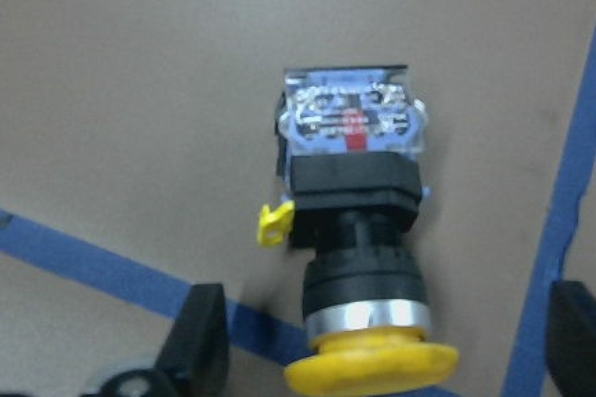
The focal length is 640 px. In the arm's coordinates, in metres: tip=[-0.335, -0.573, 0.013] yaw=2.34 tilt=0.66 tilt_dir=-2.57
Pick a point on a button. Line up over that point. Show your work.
Button: at (354, 225)
Spot straight below the gripper: (386, 309)
Gap right in the image ≈ -0.011 m
Gap up in the image ≈ 0.015 m
Image right, in the arm's axes = (cos(yaw), sin(yaw)) = (cos(2.34), sin(2.34)) = (-0.696, 0.718)
Image up, in the arm's axes = (-sin(yaw), cos(yaw)) = (-0.718, -0.696)
Move = gap right * image right + gap up * image up = -0.011 * (-0.696, 0.718) + 0.015 * (-0.718, -0.696) = (-0.003, -0.018) m
Goal = tip + move = (-0.335, -0.573) + (-0.003, -0.018) = (-0.338, -0.591) m
Distance to move = sqrt((-0.003)^2 + (-0.018)^2) = 0.018 m
Already lined up (within 0.02 m)? 0.018 < 0.02, so yes
